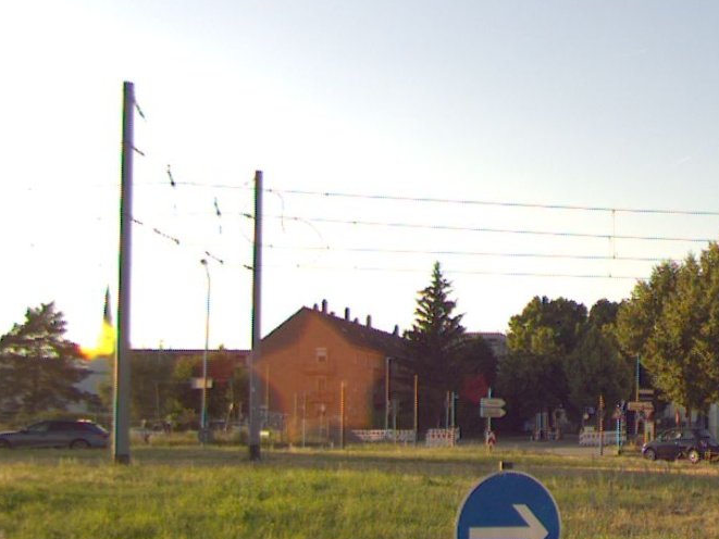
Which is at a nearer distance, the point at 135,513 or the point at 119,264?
the point at 135,513

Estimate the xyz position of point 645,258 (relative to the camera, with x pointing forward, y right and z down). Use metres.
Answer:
(68.61, 18.47, -0.96)

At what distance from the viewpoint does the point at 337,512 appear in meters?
11.0

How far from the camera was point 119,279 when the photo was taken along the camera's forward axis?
26.7 metres

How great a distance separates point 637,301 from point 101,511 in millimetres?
60411

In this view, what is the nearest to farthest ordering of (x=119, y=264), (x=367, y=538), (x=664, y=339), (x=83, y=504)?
(x=367, y=538)
(x=83, y=504)
(x=119, y=264)
(x=664, y=339)

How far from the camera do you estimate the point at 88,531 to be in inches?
390

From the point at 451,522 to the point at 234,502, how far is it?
6.67 meters

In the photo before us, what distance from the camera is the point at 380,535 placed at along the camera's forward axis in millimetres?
8987

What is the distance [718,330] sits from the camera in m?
53.2

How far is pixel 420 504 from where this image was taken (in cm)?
1164

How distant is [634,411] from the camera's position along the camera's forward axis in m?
69.3

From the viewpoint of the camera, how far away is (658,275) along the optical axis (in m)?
66.8

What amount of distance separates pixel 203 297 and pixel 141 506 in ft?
180

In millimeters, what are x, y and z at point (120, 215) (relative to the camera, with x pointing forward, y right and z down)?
(26877, -5206, -1081)

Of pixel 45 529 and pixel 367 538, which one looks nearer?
pixel 367 538

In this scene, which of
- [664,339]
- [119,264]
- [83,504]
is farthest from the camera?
[664,339]

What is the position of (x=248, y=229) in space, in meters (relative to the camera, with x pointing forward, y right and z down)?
(35.50, -3.23, -1.10)

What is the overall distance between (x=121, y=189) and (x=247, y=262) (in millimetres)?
8672

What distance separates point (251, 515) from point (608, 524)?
11.7 feet

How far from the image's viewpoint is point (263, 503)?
1158 centimetres

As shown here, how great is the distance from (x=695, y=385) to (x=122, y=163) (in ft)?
132

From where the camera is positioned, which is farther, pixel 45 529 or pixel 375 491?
pixel 375 491
